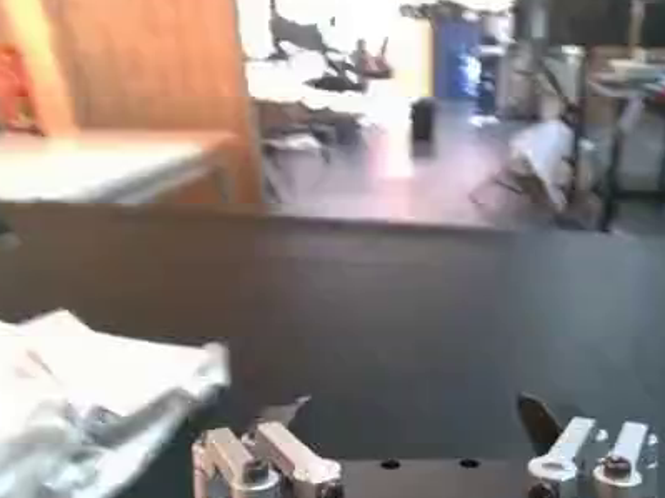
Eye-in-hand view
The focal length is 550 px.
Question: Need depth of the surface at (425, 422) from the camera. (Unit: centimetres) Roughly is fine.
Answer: Somewhere near 32 cm.

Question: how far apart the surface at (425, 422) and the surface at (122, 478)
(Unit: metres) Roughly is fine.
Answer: It comes to 0.17 m.

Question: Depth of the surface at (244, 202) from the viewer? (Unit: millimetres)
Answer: It's roughly 1339 mm from the lens.

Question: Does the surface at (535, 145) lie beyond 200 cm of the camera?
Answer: Yes

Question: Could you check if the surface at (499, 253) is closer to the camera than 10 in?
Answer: No

